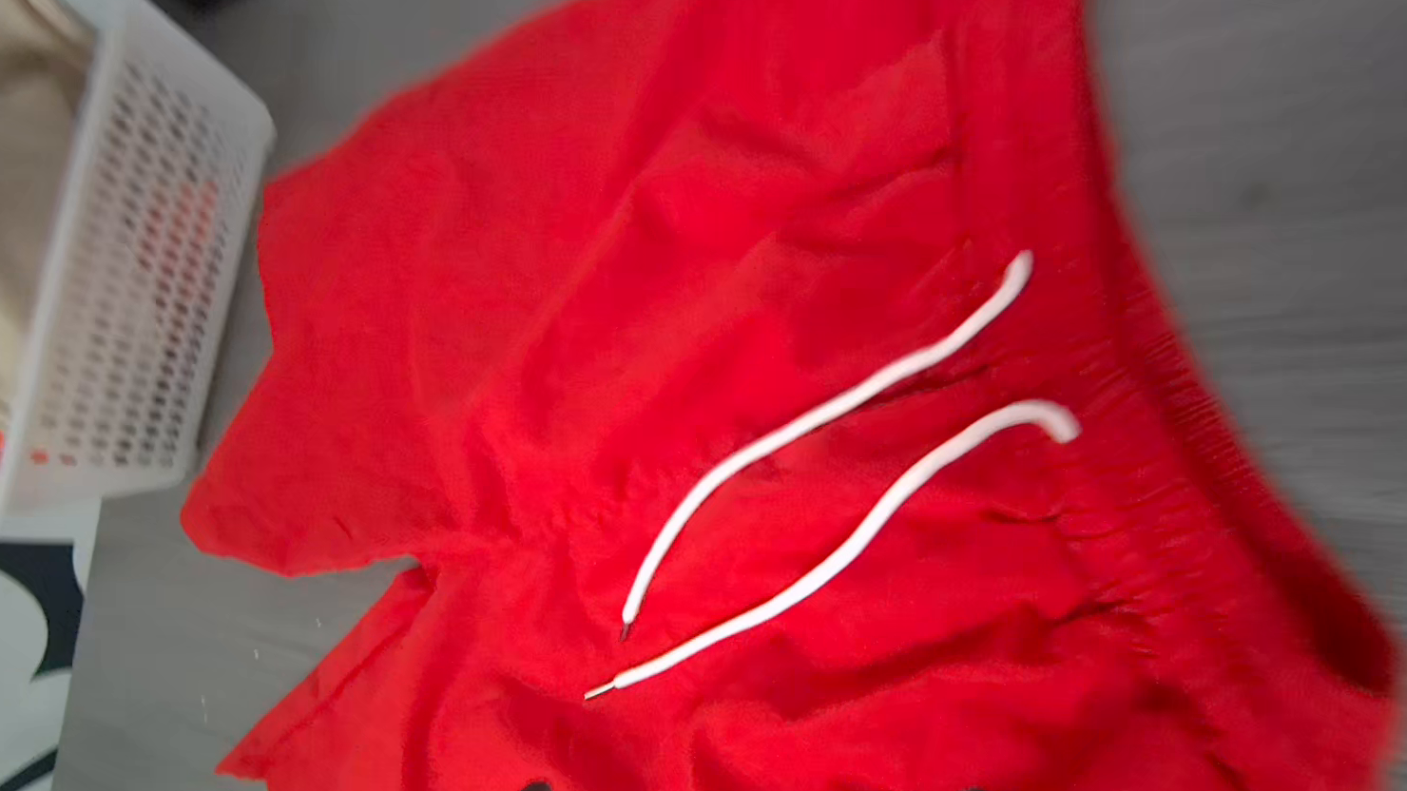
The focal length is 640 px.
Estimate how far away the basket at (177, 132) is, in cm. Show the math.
True span ≈ 29.3 cm
Edges: (42, 506), (220, 63)
Span in the image = sqrt((220 - 42)^2 + (506 - 63)^2) = 477 px
Depth = focal length * true span / span in the image = 640 * 29.3 / 477 = 39.3 cm
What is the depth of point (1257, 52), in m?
0.21
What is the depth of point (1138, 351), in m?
0.20
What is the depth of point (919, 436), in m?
0.23
